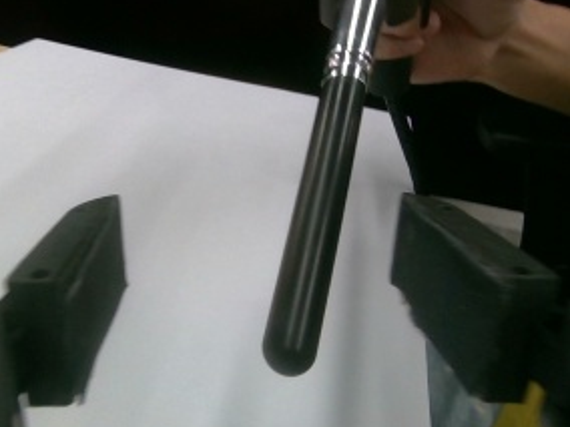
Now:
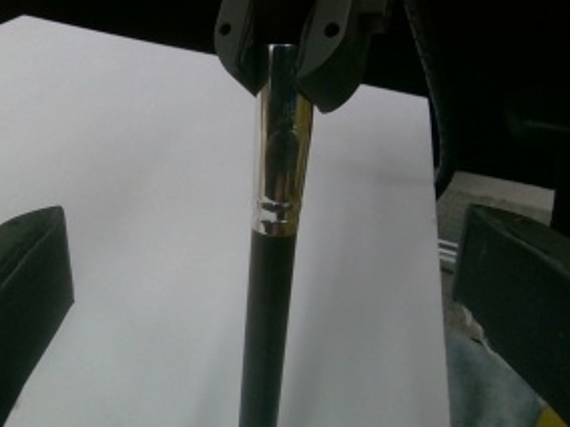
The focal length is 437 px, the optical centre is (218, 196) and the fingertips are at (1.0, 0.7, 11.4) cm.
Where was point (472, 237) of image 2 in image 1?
[420, 189]
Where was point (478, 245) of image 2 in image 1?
[426, 180]
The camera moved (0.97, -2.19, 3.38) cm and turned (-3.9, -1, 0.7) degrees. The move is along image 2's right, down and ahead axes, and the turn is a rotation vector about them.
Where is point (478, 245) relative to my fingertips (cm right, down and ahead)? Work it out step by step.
In image 1: (426, 180)
Lens distortion: small
With the camera's turn undone = (426, 180) rotated by (3.9, 1, -0.7) degrees = (436, 147)
Parallax in y = 147 − 245 = -98 px
Pixels from centre = 147 − 196 = -49 px
Depth = (focal length × move down − pixels from centre × move ahead) / parallax = (437 × (-2.19) − (-49) × 3.38) / (-98) = (-957.03 − (-165.62)) / (-98) = -791.41 / (-98) = 8.1 cm
Right of the camera = (x − centre x) × depth / focal length = (478 − 218) × 8.1 / 437 = 4.8 cm
Down from the camera = (y − centre y) × depth / focal length = (245 − 196) × 8.1 / 437 = 0.9 cm
From the fingertips = (right, down, depth) − fingertips = (4.8, 0.9, 8.1) − (1.0, 0.7, 11.4) = (3.8, 0.2, -3.3) cm
Between the fingers? maybe
